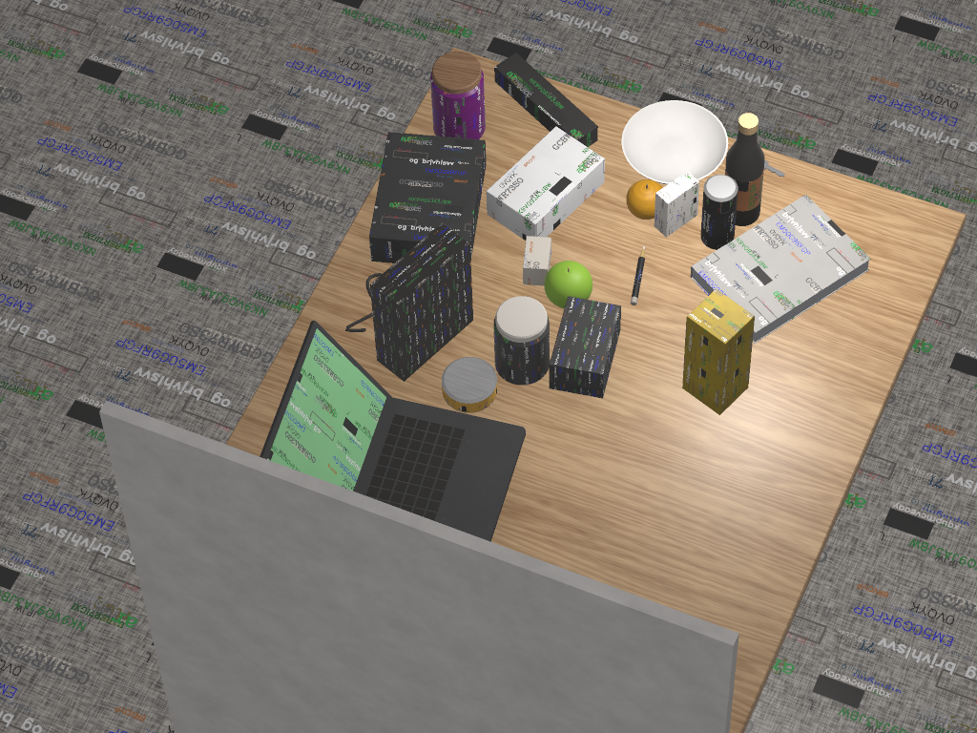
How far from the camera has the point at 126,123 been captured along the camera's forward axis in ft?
19.482

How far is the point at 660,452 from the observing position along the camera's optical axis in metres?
4.570

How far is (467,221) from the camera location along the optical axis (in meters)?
4.738

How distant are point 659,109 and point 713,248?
27.5 cm

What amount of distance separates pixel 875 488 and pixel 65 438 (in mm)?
1474

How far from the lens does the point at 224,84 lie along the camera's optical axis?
598.8 cm

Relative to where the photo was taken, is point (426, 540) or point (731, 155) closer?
point (426, 540)

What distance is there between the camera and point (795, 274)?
471.2cm

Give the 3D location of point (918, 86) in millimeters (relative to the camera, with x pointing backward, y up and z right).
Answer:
(-5948, 550, 845)

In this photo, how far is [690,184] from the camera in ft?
15.549

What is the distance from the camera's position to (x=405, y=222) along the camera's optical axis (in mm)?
4740

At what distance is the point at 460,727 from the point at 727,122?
1.877m

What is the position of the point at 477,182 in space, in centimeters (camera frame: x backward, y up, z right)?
(-478.1, 29.0, -1.7)

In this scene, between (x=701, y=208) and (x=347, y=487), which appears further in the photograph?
(x=701, y=208)

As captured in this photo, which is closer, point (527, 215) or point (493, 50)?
point (527, 215)

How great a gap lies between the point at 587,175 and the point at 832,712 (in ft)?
3.516

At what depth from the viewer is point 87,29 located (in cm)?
607.5

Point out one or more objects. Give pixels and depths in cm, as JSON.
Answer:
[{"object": "box", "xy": [422, 302], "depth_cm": 453.7}, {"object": "jar", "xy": [458, 96], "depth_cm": 479.3}]
